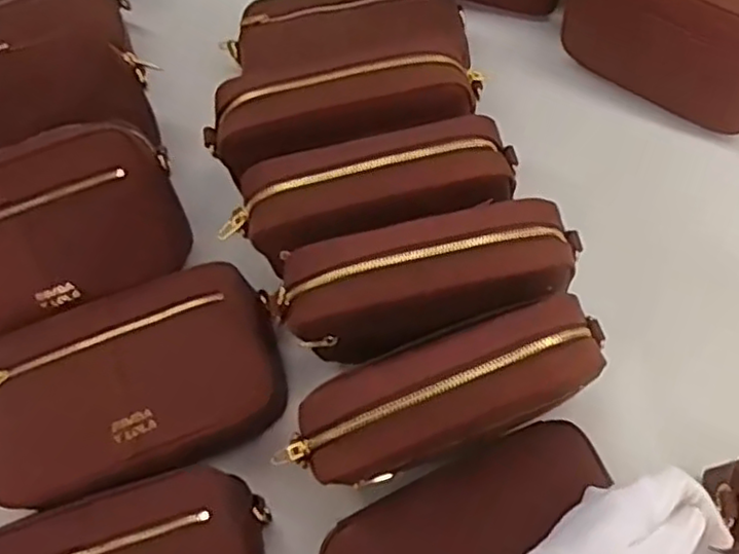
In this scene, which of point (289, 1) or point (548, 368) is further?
point (289, 1)

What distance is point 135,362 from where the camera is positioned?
19.94 inches

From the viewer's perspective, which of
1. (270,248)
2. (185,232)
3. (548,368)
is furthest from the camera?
(185,232)

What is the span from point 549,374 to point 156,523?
263 mm

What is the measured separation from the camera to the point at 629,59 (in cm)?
57.2

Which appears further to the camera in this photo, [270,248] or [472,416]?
[270,248]

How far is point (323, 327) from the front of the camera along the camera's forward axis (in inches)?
18.05

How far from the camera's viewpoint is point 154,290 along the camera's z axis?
0.52 meters

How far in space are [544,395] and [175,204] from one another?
0.32 m

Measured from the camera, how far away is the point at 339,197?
1.582ft

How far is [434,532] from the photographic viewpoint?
46.0cm

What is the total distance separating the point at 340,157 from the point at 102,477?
259 millimetres

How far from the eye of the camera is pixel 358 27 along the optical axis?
54.6 centimetres

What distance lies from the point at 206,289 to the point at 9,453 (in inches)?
6.22

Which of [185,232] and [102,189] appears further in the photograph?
[185,232]

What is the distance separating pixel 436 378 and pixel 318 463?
8.7cm

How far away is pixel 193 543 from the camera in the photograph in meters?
0.47

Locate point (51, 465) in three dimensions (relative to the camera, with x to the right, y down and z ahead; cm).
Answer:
(-20.0, 11.9, 48.9)

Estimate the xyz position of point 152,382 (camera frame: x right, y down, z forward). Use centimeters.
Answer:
(-14.3, 7.0, 50.0)

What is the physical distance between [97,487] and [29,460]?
4.8 centimetres

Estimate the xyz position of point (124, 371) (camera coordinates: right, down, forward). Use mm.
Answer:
(-163, 63, 504)

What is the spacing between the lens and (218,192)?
659mm

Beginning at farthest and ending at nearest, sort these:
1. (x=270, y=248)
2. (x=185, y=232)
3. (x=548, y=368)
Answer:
(x=185, y=232) → (x=270, y=248) → (x=548, y=368)
